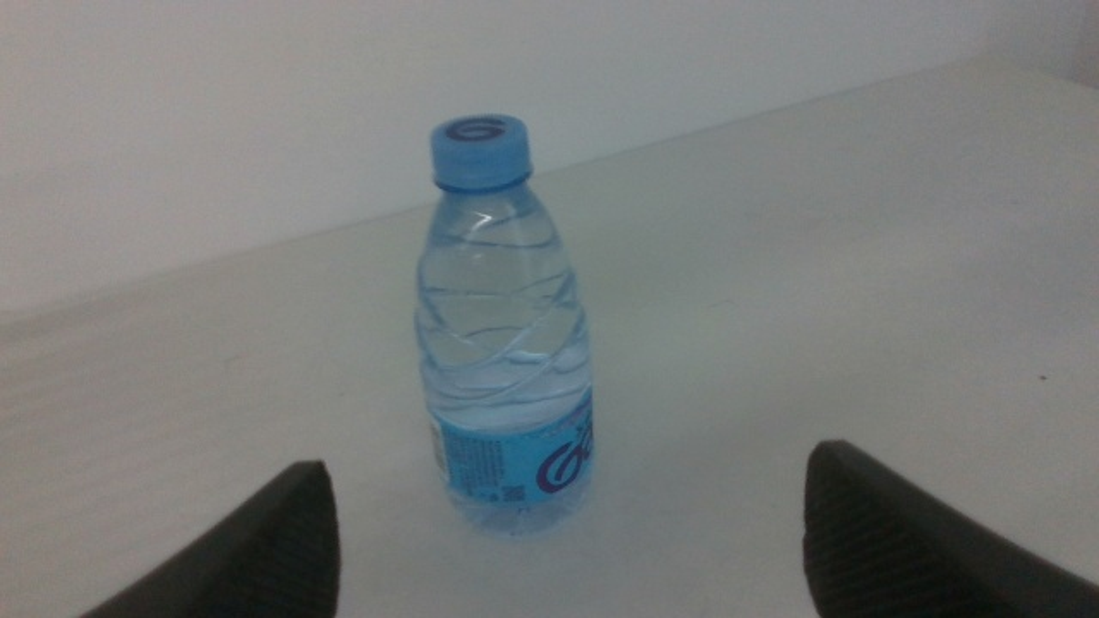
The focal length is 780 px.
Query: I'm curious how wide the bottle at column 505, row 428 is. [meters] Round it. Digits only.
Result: 0.06
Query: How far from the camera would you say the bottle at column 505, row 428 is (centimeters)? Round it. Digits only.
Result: 28
